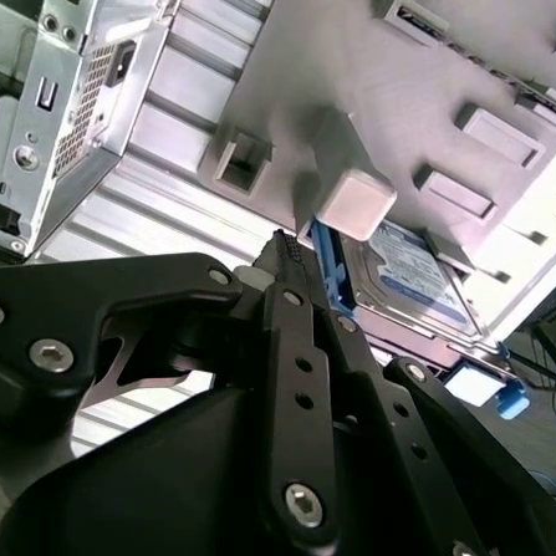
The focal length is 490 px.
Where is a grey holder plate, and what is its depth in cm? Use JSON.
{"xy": [324, 55], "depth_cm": 31.1}
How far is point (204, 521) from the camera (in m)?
0.064
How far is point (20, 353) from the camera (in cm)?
7.1
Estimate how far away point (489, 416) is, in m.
1.528
